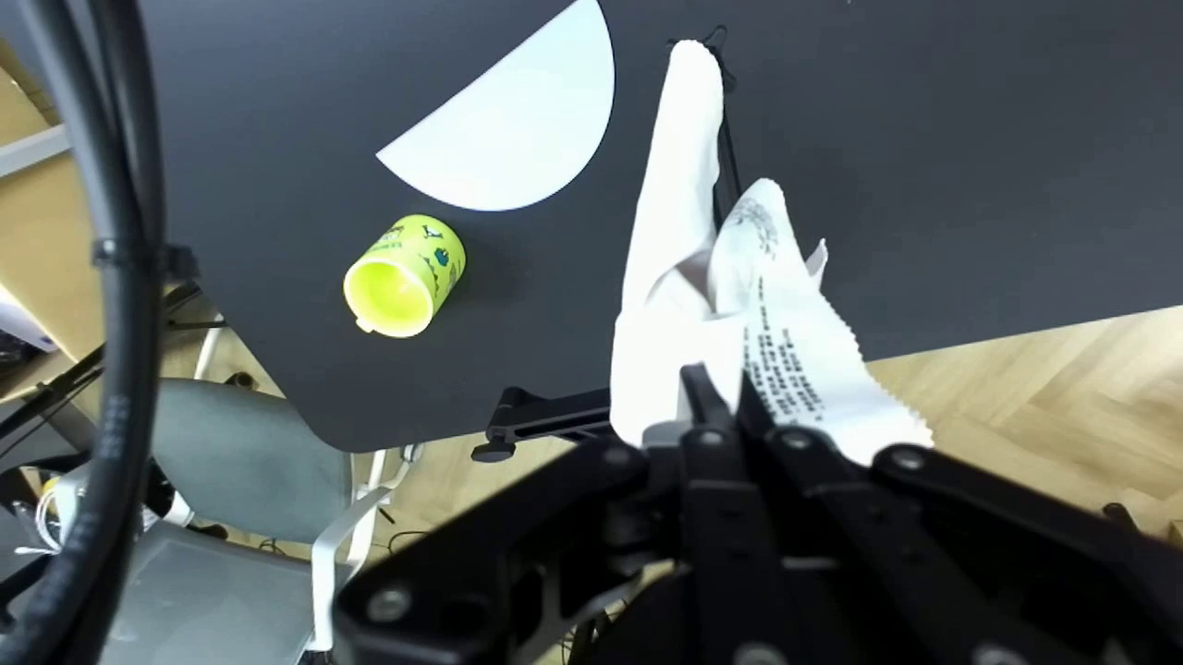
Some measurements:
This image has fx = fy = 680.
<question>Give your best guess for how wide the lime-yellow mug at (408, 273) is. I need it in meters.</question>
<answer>approximately 0.086 m</answer>
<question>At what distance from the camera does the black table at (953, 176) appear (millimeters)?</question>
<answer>approximately 570 mm</answer>
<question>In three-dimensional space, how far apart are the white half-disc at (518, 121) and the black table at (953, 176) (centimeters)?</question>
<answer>approximately 37.6 cm</answer>
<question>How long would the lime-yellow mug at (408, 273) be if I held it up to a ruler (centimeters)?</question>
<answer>approximately 13.0 cm</answer>
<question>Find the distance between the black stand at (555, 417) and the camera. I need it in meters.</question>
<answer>approximately 0.551 m</answer>
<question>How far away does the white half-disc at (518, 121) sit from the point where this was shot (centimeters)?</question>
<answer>approximately 60.8 cm</answer>
